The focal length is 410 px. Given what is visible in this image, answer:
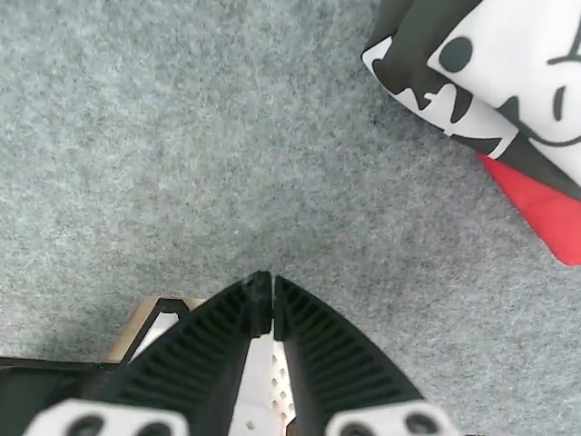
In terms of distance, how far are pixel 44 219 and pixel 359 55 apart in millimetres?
175

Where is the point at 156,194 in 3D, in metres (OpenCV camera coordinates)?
(-0.065, -0.010, 0.205)

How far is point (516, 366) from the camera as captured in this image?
24.3 centimetres

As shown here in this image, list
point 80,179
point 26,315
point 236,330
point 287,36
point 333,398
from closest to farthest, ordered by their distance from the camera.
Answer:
point 333,398 → point 236,330 → point 287,36 → point 80,179 → point 26,315

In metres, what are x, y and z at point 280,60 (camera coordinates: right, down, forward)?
(-0.003, -0.066, 0.177)

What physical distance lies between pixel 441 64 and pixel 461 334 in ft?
0.533

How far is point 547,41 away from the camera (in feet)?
0.388

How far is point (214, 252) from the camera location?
0.714 ft

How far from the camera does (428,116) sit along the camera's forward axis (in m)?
0.152

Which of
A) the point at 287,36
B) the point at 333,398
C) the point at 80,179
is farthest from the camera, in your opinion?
the point at 80,179

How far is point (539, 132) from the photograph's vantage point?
127 millimetres

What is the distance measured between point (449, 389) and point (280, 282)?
181mm

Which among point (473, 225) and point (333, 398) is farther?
point (473, 225)

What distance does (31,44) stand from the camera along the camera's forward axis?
0.582 ft

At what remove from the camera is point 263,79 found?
18.0 centimetres

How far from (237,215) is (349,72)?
86 mm

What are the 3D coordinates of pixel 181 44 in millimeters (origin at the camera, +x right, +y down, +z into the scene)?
(-45, -72, 175)

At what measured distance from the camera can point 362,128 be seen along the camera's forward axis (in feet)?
0.615

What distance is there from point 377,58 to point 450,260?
118 millimetres

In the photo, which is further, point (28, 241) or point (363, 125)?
point (28, 241)

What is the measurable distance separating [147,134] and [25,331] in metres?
0.149

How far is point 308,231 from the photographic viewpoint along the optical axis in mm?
210

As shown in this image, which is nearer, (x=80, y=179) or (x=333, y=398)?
(x=333, y=398)
